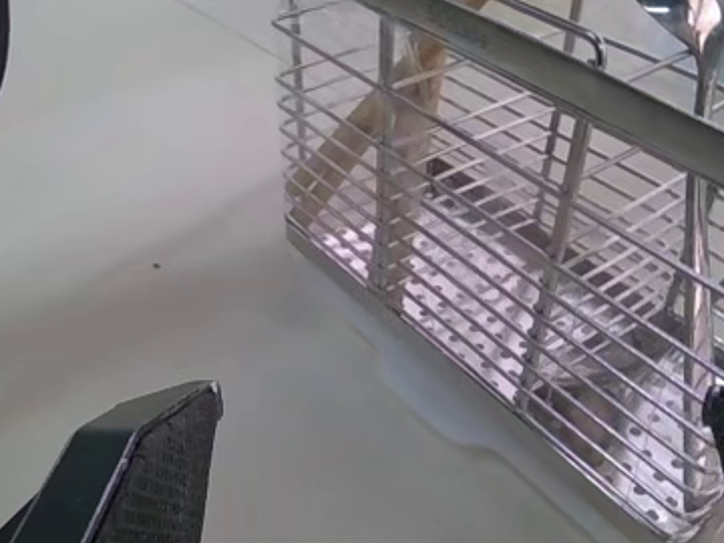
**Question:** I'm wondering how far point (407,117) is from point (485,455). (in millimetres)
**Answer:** 118 millimeters

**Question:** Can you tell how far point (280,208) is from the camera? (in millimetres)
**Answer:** 390 millimeters

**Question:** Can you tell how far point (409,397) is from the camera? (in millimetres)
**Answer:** 293 millimeters

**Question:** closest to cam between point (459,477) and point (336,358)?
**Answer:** Point (459,477)

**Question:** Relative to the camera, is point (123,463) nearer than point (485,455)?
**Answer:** Yep

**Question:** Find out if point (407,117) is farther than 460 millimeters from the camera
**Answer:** Nope

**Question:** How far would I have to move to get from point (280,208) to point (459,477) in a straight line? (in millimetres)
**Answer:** 176 millimeters

